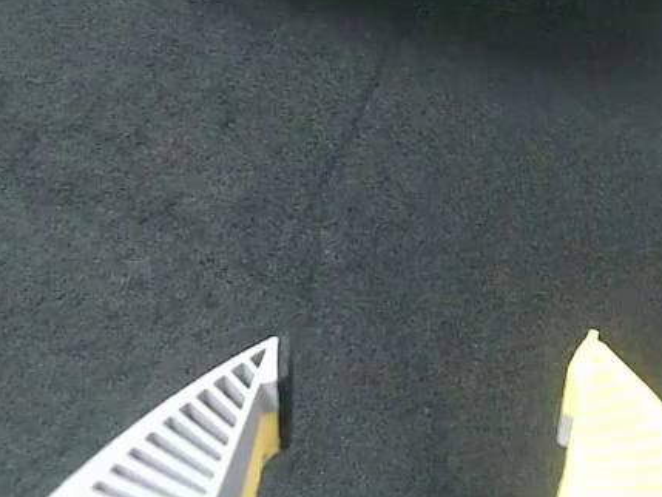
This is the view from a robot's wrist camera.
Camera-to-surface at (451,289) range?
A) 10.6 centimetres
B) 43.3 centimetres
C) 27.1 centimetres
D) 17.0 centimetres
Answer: C
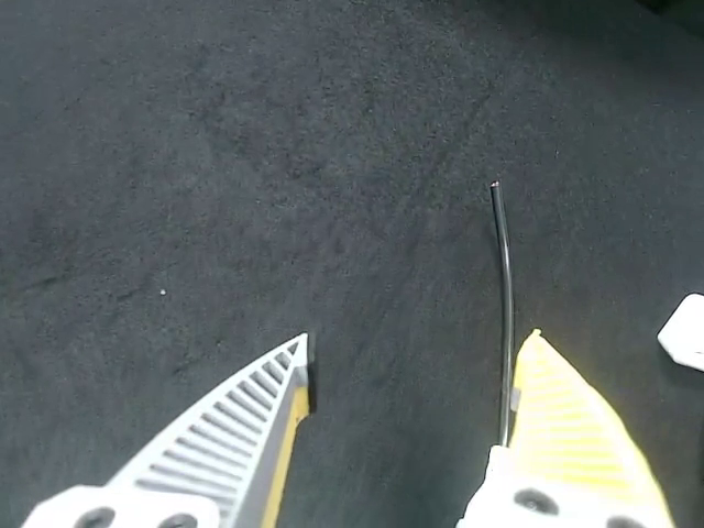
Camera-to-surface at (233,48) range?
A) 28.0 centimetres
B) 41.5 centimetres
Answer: A
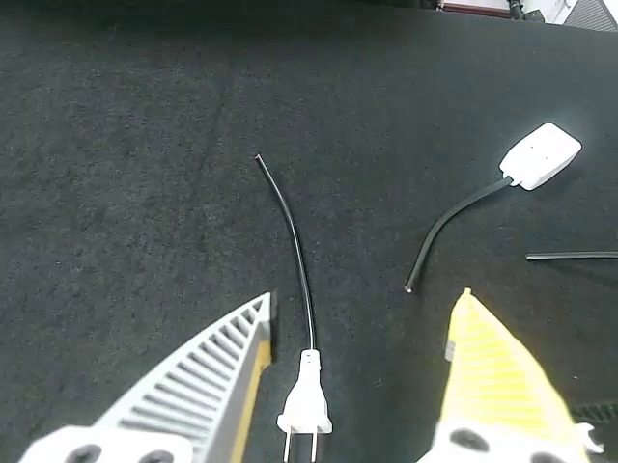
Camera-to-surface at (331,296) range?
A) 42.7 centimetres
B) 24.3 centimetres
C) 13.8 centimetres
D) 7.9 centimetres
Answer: B
